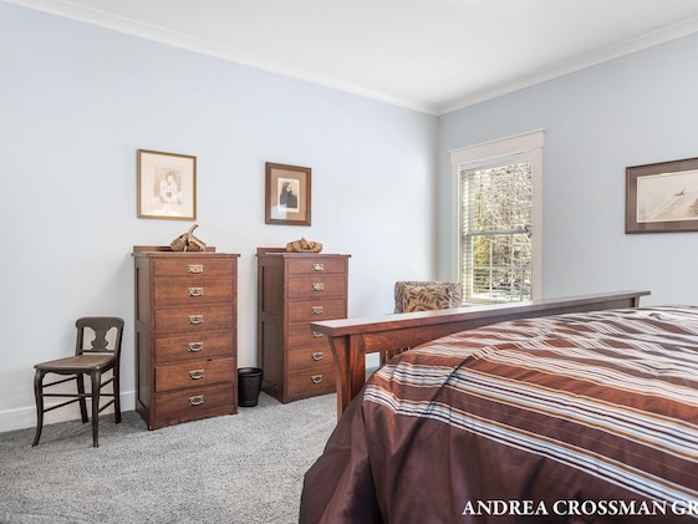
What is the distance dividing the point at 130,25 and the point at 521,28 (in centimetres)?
270

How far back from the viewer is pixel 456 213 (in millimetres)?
4814

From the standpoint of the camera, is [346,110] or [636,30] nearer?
[636,30]

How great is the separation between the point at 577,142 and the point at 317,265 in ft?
7.69

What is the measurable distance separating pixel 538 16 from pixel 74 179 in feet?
10.6

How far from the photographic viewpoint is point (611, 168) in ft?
11.6

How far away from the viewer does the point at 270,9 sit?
300 centimetres

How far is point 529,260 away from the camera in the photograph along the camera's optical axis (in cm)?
417

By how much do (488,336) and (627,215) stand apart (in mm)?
2636

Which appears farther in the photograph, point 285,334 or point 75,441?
point 285,334

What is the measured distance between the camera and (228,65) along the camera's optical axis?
11.9 feet

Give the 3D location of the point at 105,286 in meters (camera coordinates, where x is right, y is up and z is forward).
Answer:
(-1.65, -0.17, 3.17)

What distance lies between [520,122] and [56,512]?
13.9ft

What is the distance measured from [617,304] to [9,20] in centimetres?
398

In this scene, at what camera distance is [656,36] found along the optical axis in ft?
10.6

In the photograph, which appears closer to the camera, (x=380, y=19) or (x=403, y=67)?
(x=380, y=19)

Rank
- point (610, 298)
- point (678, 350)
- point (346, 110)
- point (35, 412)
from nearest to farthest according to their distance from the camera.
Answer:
point (678, 350) < point (610, 298) < point (35, 412) < point (346, 110)

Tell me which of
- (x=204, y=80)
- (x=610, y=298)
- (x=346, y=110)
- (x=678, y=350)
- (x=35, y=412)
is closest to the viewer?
(x=678, y=350)

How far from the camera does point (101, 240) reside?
315cm

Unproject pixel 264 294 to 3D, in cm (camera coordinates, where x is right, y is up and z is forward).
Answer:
(-67, -26, 370)

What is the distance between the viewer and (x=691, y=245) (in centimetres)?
310

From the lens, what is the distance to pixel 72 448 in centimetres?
261

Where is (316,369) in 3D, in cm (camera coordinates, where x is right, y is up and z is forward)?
(-25, -82, 357)
